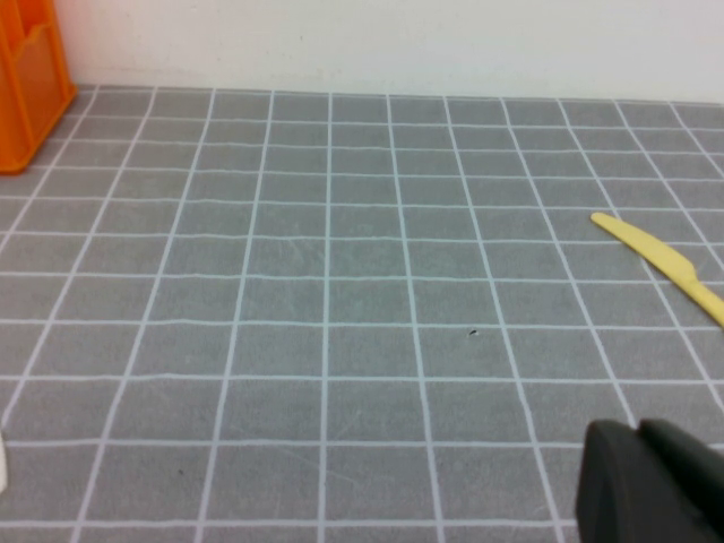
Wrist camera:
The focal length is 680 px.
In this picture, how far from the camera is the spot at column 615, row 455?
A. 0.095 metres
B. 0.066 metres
A
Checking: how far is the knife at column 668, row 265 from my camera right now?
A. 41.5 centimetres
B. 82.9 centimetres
A
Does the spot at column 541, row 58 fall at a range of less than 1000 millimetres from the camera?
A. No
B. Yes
B
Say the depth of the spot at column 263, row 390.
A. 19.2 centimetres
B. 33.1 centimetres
B
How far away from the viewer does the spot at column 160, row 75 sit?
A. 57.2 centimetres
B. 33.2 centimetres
A
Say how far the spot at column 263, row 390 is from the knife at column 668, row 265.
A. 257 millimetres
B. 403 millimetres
A
